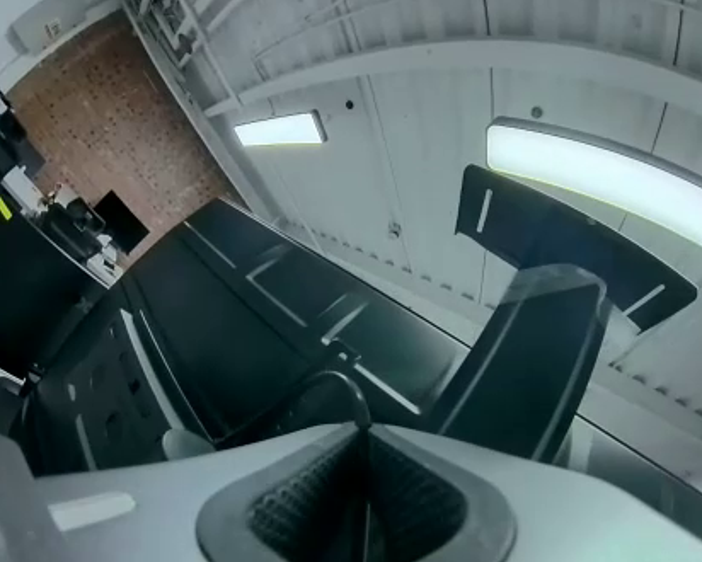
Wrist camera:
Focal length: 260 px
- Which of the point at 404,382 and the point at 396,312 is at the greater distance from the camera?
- The more distant is the point at 396,312.
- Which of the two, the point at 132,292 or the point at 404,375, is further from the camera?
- My answer is the point at 132,292.
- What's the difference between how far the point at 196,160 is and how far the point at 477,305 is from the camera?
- Something like 60.8 cm.
